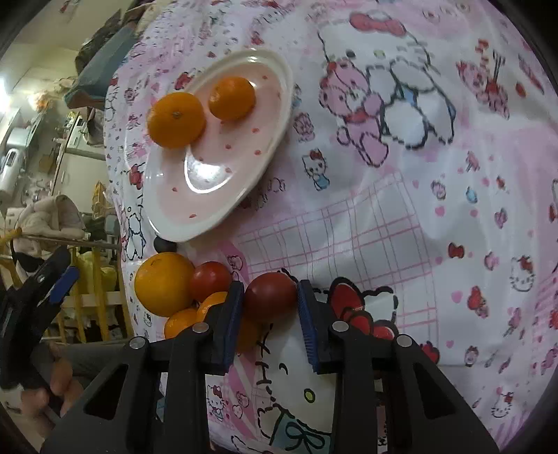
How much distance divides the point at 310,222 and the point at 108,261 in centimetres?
226.7

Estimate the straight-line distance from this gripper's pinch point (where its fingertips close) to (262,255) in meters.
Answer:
0.027

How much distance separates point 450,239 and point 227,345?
0.344ft

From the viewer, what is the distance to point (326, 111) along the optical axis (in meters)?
0.116

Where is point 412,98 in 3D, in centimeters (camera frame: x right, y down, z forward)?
(8.0, -7.6, 8.4)

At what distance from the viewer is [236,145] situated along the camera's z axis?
0.174 meters

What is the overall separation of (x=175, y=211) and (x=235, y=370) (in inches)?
5.96

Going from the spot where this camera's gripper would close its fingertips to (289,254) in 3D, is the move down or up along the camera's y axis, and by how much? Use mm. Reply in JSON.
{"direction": "up", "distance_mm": 23}

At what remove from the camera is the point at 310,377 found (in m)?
0.100

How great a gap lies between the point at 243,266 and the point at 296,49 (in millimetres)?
191

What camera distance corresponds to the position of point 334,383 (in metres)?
0.089

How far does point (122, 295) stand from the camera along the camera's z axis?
3.922ft

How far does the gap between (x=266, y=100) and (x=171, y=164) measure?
13.5 centimetres

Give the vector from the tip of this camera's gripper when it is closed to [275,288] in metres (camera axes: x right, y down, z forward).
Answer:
(0.002, -0.007, -0.017)

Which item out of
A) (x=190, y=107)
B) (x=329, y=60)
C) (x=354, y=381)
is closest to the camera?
(x=354, y=381)

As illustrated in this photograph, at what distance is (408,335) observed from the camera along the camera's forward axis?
0.219 ft

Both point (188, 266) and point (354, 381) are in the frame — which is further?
point (188, 266)

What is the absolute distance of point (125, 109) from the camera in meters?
0.327

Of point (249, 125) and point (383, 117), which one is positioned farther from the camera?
point (249, 125)

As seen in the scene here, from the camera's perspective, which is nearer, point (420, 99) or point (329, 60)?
point (420, 99)

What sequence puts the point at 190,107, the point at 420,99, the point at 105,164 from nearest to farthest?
the point at 420,99, the point at 190,107, the point at 105,164

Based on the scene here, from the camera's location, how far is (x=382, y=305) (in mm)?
90

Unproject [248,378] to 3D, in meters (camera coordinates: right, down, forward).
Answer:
(-0.016, 0.104, 0.129)

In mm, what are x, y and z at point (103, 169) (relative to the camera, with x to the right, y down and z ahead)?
(-1992, -748, 1905)

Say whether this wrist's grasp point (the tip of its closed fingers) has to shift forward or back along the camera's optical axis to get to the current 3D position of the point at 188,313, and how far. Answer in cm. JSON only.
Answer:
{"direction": "forward", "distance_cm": 2.6}

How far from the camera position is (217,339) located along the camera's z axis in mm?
73
